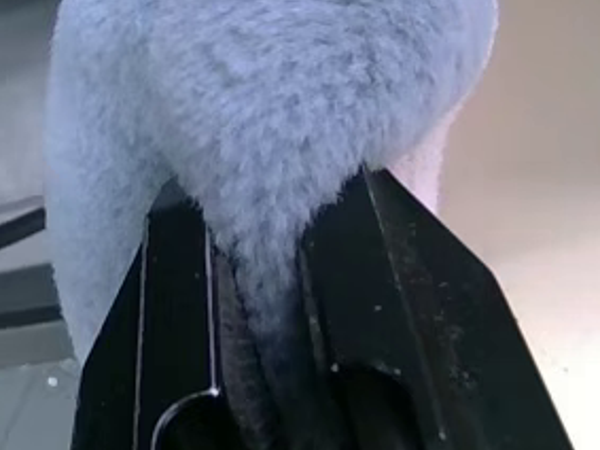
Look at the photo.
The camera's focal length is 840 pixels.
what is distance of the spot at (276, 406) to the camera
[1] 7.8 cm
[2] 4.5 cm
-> [1] 7.8 cm
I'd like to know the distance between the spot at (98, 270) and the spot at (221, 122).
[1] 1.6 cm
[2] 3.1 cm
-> [2] 3.1 cm
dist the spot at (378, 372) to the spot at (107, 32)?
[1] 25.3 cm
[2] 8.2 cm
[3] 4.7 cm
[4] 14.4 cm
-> [3] 4.7 cm
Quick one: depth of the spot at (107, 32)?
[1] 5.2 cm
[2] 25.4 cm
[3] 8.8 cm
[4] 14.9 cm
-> [3] 8.8 cm
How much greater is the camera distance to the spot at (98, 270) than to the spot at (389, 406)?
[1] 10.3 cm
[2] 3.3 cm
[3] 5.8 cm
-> [2] 3.3 cm
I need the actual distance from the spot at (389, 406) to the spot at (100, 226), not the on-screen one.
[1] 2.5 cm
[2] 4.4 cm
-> [2] 4.4 cm
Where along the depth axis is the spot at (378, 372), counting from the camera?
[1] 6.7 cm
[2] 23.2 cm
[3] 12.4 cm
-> [1] 6.7 cm
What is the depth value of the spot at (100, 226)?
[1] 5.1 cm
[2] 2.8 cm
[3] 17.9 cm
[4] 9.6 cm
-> [4] 9.6 cm
